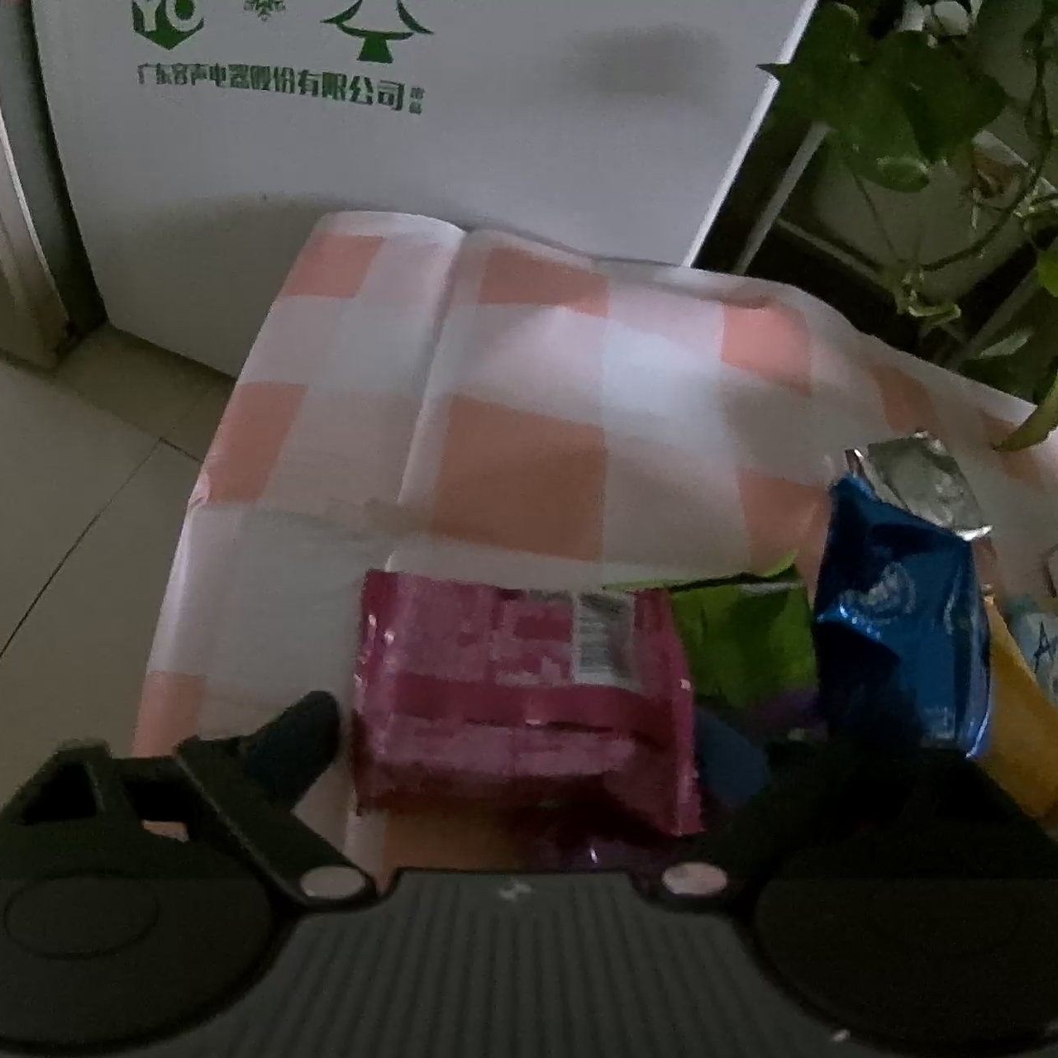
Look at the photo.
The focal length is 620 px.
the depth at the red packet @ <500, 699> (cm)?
I'd say 14 cm.

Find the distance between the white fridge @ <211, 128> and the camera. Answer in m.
The depth is 0.29 m.

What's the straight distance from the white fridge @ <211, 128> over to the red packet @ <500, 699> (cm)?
~39 cm

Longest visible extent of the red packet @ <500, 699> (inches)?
Around 3 in, longest side.

